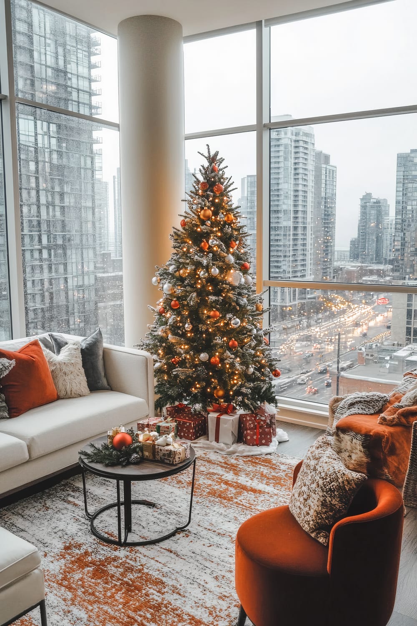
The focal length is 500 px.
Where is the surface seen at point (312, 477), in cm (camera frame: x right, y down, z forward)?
(45, 70, 216)

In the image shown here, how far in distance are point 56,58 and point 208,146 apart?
168 centimetres

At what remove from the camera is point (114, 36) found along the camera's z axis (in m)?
5.28

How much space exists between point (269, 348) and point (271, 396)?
0.44 meters

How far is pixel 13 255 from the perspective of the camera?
4.32 metres

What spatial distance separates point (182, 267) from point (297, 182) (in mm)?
1525

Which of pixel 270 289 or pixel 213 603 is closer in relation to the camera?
pixel 213 603

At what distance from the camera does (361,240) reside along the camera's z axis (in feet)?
15.3

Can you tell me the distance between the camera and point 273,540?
6.89 ft

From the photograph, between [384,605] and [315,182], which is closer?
[384,605]

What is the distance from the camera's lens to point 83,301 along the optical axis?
5.01 metres

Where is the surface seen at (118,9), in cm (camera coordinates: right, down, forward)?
(-84, -281, 468)

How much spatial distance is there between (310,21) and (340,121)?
1.00 m

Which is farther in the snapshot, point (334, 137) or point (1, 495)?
point (334, 137)

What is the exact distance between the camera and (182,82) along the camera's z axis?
5277 mm

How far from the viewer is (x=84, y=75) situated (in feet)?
16.3

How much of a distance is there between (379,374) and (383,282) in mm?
834

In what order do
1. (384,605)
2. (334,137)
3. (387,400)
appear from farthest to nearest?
(334,137), (387,400), (384,605)

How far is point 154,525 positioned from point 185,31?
4676mm

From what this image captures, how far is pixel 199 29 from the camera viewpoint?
513 cm

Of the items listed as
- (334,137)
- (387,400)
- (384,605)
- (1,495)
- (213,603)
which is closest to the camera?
(384,605)

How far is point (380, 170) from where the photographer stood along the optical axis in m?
4.51

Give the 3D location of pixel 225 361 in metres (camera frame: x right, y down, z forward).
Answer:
(0.14, 0.42, 4.32)
